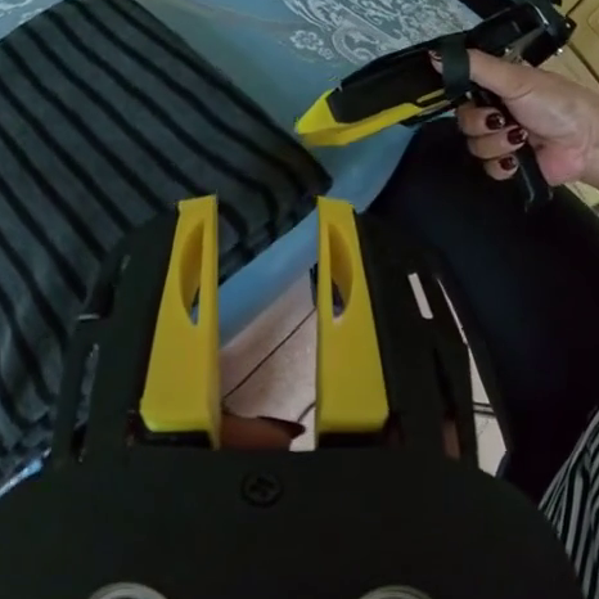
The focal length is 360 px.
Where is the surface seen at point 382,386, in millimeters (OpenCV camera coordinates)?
(17, 19, 76)

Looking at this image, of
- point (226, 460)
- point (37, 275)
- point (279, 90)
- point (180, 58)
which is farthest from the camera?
point (279, 90)

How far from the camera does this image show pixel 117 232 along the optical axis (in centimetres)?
25.2

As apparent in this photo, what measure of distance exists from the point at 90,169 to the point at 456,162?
39.0 centimetres

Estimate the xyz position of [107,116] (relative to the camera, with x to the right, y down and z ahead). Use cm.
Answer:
(-17.5, -16.0, 26.7)

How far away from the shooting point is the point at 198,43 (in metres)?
0.363

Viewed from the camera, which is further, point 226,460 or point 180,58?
point 180,58

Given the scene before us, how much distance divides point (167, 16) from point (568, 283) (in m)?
0.579

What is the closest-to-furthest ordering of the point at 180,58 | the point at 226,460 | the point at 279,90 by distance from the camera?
the point at 226,460 < the point at 180,58 < the point at 279,90

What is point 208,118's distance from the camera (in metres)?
0.288

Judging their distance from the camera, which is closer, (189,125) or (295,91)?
(189,125)

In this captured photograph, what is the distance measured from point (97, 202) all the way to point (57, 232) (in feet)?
0.133

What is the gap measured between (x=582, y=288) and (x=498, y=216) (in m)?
0.119

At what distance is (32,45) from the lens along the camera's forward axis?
0.249 m

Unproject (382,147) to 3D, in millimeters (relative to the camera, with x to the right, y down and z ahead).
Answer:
(104, -179, 403)

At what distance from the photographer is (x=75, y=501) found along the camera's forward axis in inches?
1.91

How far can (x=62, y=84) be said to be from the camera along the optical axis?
25.9 cm

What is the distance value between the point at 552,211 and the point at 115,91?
0.464 meters

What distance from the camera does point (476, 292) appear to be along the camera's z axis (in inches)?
14.73

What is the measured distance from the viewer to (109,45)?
28.0 cm

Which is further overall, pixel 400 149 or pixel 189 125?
pixel 400 149

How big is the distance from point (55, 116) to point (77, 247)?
5.47 inches

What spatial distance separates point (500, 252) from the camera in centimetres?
35.4
